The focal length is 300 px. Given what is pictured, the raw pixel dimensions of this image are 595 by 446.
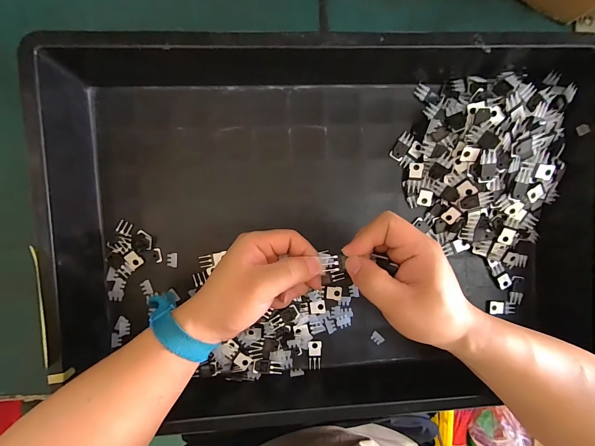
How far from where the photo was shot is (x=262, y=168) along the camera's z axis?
354 millimetres

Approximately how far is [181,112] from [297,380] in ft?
1.114

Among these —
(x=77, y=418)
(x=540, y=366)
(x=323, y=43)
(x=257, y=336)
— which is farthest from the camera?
(x=257, y=336)

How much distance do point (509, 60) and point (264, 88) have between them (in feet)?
0.916

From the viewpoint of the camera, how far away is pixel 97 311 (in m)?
0.329

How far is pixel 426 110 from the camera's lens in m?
0.348

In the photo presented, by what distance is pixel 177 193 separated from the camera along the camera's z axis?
1.128ft

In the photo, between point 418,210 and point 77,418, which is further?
point 418,210

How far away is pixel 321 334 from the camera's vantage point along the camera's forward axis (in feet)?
1.148

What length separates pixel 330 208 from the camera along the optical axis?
35.4 centimetres

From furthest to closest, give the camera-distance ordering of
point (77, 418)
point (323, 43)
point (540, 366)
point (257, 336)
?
point (257, 336) > point (323, 43) > point (540, 366) > point (77, 418)

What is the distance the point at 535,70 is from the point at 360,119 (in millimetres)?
212

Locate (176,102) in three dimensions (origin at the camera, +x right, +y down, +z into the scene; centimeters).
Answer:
(-13.4, -13.3, 33.9)

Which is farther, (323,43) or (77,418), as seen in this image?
(323,43)

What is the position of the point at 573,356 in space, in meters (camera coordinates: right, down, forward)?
(0.234, 0.113, 0.247)

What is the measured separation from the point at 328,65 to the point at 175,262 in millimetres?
393

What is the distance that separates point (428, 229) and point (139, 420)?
34.5 cm

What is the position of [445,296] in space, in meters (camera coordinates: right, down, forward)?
(0.113, 0.056, 0.223)

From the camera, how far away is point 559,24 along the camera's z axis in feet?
1.263

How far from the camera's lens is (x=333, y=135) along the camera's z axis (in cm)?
35.2

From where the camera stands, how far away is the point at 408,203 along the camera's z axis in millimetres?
359

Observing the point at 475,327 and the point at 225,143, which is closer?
the point at 475,327

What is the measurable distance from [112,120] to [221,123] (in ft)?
0.381
